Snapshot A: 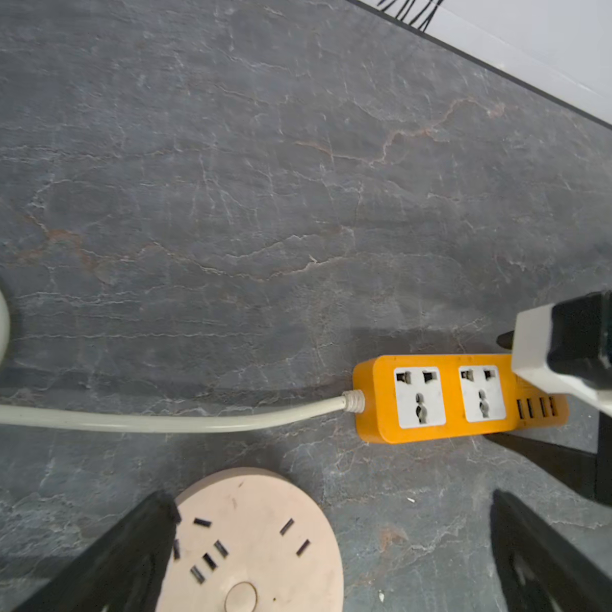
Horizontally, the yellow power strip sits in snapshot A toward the right.
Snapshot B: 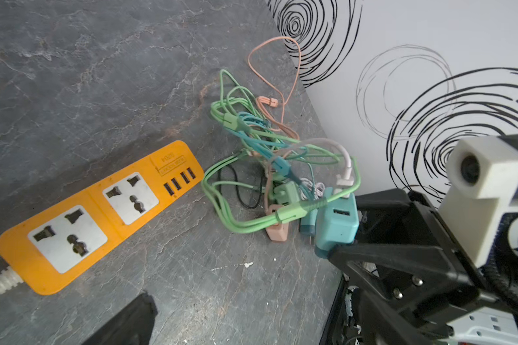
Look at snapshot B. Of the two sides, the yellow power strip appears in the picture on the left.
